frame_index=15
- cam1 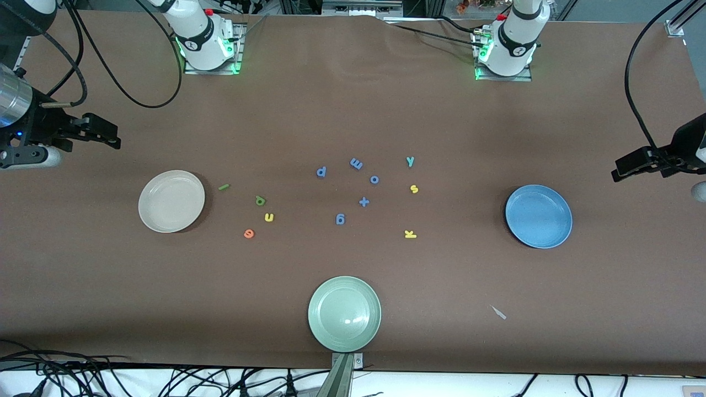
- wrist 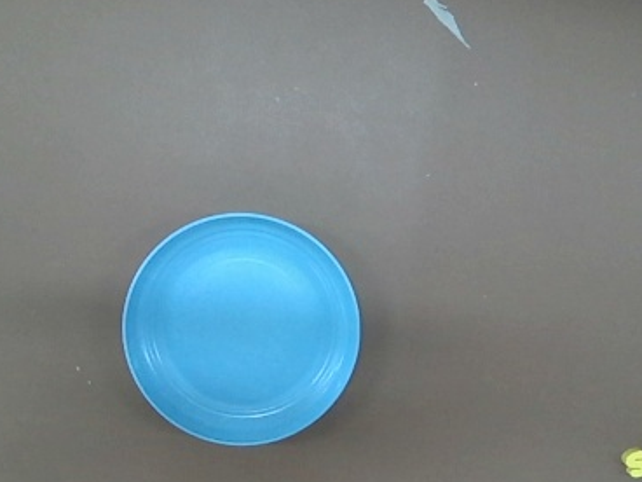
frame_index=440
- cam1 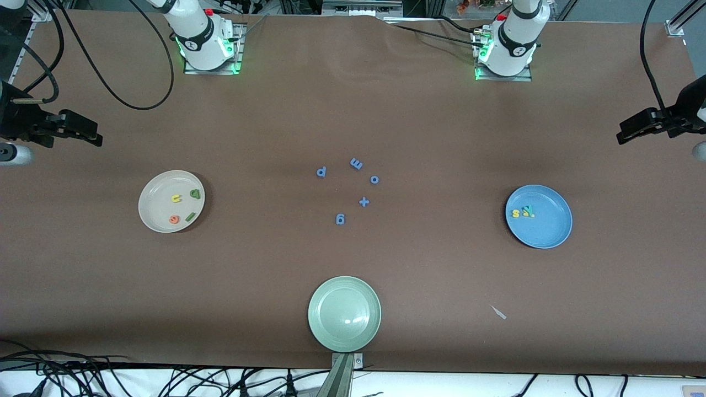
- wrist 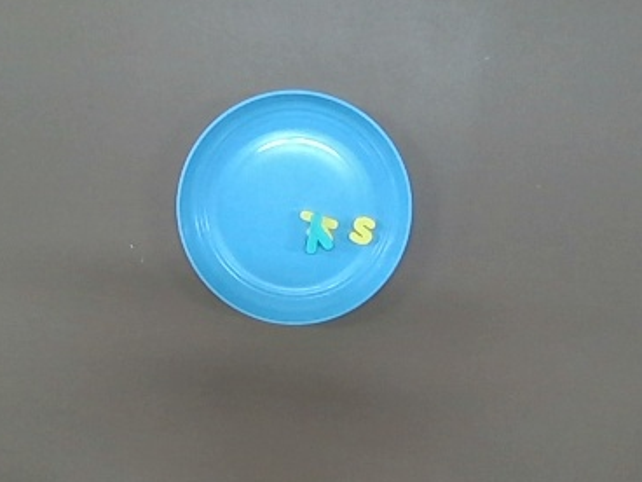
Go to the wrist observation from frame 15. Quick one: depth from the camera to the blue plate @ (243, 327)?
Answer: 57.7 cm
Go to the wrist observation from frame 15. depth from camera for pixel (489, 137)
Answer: 58.3 cm
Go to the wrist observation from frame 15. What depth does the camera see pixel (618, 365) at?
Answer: 60.3 cm
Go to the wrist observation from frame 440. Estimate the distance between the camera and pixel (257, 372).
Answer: 61.6 cm
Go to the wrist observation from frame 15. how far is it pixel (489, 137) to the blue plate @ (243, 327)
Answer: 26.4 cm
